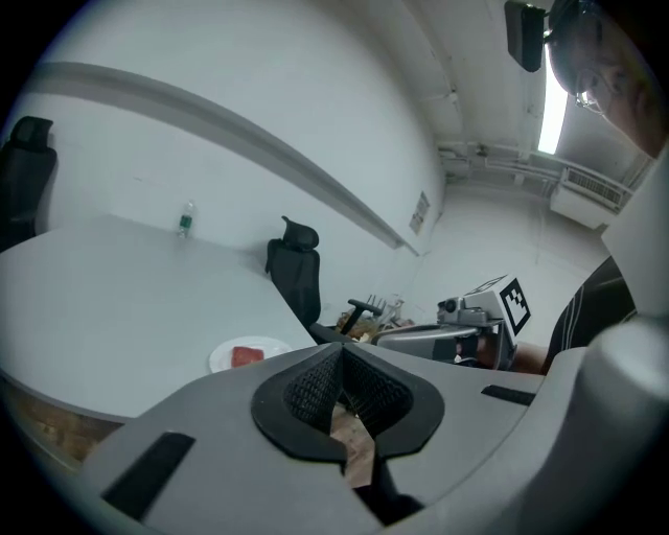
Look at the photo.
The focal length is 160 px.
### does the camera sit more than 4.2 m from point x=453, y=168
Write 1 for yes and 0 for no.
0

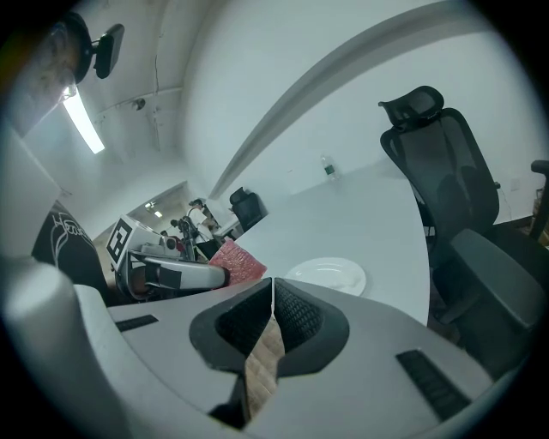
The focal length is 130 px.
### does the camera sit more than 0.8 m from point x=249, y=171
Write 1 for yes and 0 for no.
1

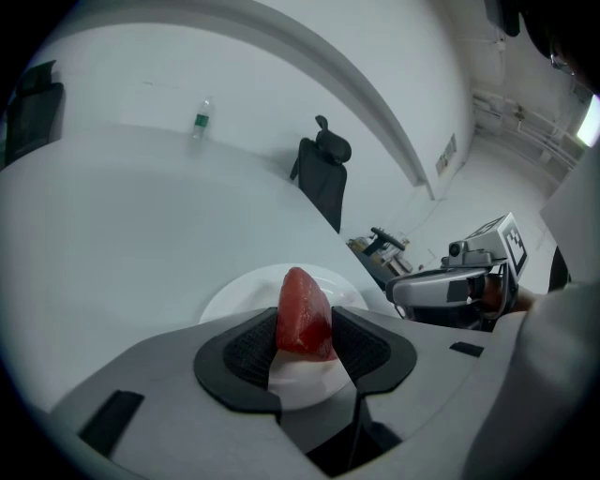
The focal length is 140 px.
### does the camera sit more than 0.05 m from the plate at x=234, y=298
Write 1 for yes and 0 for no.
1

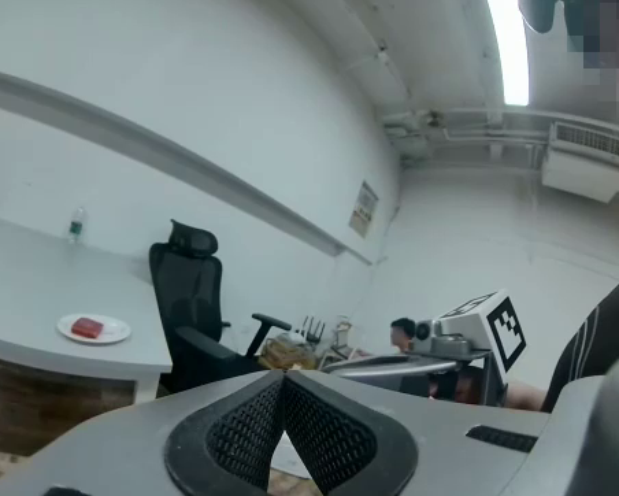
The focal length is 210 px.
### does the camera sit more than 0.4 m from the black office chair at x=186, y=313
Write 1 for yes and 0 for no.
1

